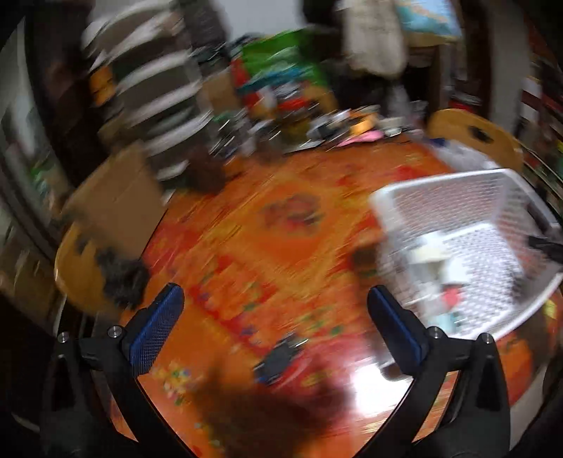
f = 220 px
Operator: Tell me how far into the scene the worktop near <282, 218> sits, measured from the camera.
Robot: 16.7 in
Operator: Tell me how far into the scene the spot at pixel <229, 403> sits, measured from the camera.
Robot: 7.8 in
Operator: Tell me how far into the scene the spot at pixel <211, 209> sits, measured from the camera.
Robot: 19.7 in
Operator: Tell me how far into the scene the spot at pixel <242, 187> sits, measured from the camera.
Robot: 21.3 in
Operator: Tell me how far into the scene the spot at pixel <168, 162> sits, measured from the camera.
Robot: 22.1 in
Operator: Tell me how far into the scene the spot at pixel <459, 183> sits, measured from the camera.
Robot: 8.9 in
